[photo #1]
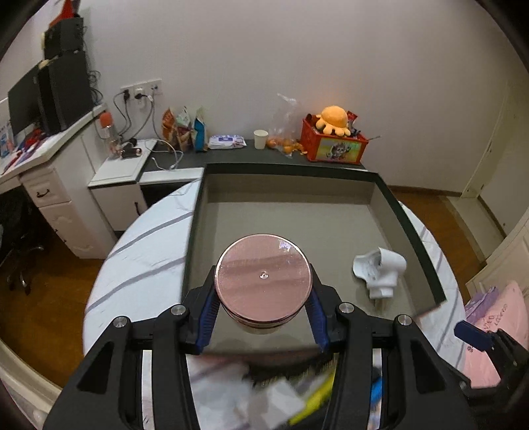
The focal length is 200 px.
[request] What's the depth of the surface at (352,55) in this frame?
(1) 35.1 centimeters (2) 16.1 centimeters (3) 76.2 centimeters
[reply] (3)
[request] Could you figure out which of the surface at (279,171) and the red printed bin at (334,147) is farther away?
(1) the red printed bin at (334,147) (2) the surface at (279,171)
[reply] (1)
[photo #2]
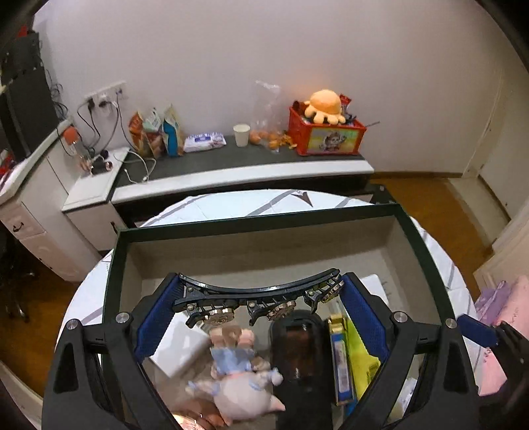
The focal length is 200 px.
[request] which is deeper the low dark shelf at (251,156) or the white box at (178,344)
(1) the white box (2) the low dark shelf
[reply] (2)
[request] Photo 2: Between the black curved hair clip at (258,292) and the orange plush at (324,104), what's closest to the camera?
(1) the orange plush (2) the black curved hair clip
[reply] (2)
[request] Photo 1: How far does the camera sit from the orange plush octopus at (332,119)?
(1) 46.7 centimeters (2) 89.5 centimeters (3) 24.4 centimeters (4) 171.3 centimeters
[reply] (2)
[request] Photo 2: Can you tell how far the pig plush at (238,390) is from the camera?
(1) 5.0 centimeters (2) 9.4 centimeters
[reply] (2)
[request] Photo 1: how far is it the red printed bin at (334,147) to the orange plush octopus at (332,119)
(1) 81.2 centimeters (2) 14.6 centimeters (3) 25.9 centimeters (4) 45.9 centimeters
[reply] (2)
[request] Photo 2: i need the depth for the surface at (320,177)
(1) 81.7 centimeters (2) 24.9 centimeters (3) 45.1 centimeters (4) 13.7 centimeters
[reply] (1)
